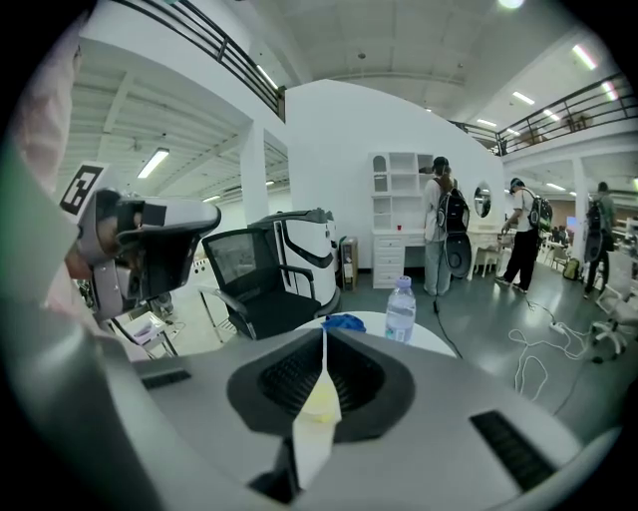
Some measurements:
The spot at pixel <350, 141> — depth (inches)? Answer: The camera is 78.4 inches from the spot at pixel <350, 141>.
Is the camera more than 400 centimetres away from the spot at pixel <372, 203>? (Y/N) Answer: N
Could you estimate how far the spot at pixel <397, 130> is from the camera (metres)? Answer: It's about 1.781 metres away.
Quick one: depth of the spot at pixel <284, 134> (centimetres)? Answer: The camera is 210.2 centimetres from the spot at pixel <284, 134>.
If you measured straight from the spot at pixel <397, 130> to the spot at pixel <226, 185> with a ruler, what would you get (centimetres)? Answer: Estimated: 469.2 centimetres.
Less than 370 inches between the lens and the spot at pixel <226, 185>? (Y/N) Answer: Y
